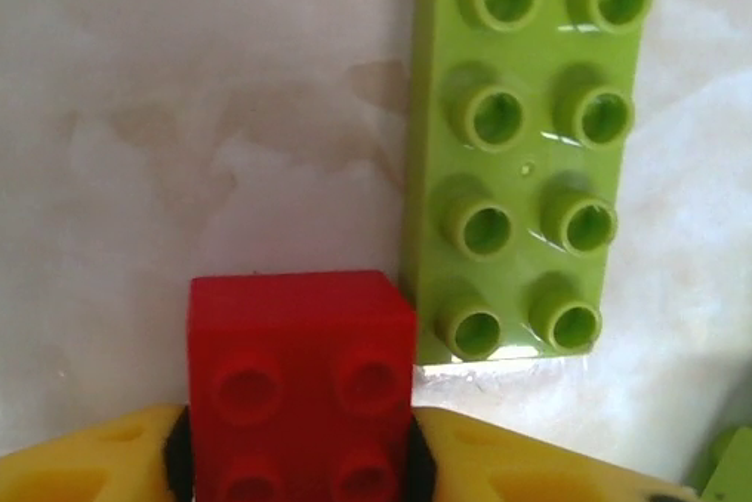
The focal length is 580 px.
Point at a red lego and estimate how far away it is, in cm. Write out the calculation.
Location: (298, 357)
Opposite edges: (191, 421), (409, 421)
Size in the image = 409 - 191 = 218 px
Actual size ≈ 3.2 cm
Depth = focal length · actual size / size in the image = 580 · 3.2 / 218 = 8.5 cm
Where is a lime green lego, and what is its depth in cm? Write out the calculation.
Location: (529, 24)
Opposite edges: (408, 147), (620, 159)
Size in the image = √((620 - 408)² + (159 - 147)²) = 212 px
Actual size ≈ 3.2 cm
Depth = focal length · actual size / size in the image = 580 · 3.2 / 212 = 8.8 cm
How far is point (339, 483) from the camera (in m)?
0.084
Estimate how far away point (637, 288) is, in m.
0.106
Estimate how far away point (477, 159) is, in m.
0.084
